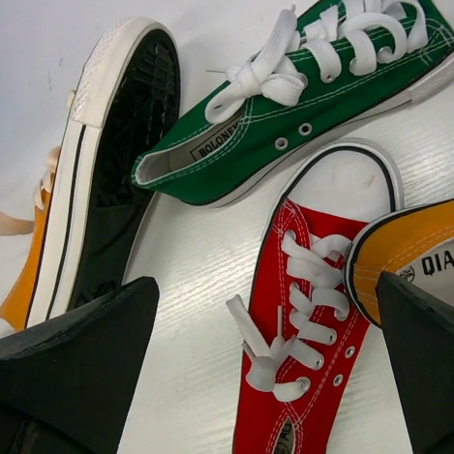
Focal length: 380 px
If the robot shifts sideways to the camera's left, does it go toward or away from the orange shoe near (89, 211)?
toward

To back off from the orange shoe near (89, 211), should the gripper head right or left in the camera's view?
right

Suppose the image is cut down the middle and the two halves trade places. Would the red shoe near (302, 330) then sit in the left-hand half?
yes

With pixel columns counted from the left edge, is the centre column minus the green sneaker's column positive or negative?
negative

To keep a napkin apart from the red shoe near (302, 330), which side of the photo, left or right, should it be placed on?
left

